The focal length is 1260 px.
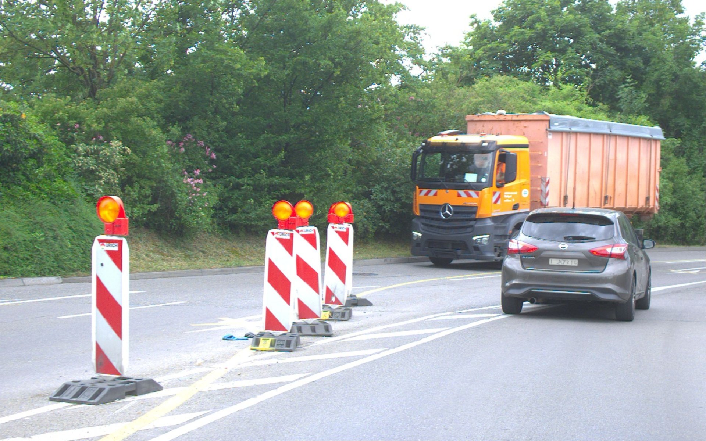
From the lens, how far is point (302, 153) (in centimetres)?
3243

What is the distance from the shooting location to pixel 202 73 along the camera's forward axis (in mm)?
28367

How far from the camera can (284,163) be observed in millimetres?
30893

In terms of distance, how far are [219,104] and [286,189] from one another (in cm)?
417

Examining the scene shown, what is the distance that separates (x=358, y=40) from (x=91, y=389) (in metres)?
21.8

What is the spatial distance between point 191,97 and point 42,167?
5205mm

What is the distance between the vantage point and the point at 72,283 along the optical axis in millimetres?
21111

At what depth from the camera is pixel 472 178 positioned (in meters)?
30.2

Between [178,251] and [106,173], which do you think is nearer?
[106,173]

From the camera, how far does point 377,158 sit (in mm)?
33766

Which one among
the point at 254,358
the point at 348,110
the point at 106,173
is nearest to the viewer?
the point at 254,358

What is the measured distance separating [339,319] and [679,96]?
36916 mm

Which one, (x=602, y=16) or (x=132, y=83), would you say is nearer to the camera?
(x=132, y=83)

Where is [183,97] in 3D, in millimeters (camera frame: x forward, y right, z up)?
(27249, -3619, 2547)

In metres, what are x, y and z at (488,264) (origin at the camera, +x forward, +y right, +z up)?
(31.27, 3.41, -1.18)

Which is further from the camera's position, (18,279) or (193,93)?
(193,93)

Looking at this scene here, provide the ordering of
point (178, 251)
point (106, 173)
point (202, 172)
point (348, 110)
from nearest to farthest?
1. point (106, 173)
2. point (178, 251)
3. point (202, 172)
4. point (348, 110)

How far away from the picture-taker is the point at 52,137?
23004 millimetres

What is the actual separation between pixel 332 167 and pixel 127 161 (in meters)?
8.45

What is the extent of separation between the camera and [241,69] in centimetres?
2702

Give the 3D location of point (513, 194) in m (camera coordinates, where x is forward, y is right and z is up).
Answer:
(29.80, 3.84, 0.50)

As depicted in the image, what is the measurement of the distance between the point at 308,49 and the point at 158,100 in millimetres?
5929

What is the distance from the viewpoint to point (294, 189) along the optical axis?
31.3 meters
